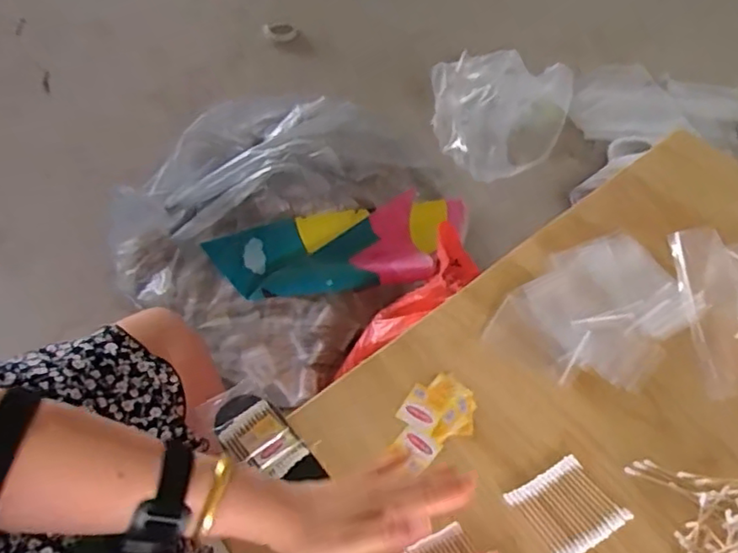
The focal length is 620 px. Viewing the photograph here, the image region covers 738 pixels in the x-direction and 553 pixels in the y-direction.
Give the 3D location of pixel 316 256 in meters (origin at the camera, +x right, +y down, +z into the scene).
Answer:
(-0.099, -0.037, 1.162)

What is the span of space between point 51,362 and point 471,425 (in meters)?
0.406

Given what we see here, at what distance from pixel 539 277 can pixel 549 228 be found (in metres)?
0.081

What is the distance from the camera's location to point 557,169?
1517mm

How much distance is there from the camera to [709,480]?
57.7 centimetres

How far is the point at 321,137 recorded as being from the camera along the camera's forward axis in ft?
3.950

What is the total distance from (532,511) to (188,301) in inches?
31.63

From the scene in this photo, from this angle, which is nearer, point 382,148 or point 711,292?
point 711,292

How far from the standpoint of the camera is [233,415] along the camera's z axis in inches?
24.13

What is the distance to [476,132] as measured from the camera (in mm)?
1435

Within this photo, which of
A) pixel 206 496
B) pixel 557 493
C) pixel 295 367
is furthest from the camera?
pixel 295 367

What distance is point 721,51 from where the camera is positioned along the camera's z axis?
2028 millimetres

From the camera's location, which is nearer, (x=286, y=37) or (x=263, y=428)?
(x=263, y=428)

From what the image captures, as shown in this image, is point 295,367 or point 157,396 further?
point 295,367

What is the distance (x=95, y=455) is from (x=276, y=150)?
86.8cm

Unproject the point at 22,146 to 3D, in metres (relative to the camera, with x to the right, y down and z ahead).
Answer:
(-0.971, -0.364, 1.737)

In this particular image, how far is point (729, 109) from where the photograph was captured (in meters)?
1.664

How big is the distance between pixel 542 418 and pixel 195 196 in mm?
789

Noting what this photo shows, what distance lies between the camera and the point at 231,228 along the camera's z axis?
1207mm

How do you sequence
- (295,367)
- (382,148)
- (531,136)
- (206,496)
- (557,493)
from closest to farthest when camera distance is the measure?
(206,496), (557,493), (295,367), (382,148), (531,136)

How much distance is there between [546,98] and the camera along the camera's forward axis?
4.839 ft

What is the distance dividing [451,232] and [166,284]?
0.566 metres

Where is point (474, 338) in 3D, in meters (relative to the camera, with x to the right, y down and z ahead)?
(0.114, 0.067, 0.669)
